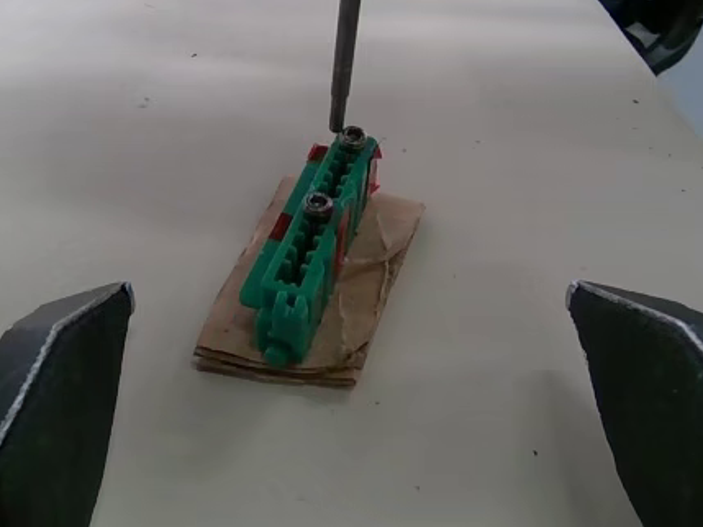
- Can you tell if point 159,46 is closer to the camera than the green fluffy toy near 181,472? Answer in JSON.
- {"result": null}
- Estimate the distance from the camera to the green block near 312,246. In cm, please. Answer in JSON.
- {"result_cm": 11.0}
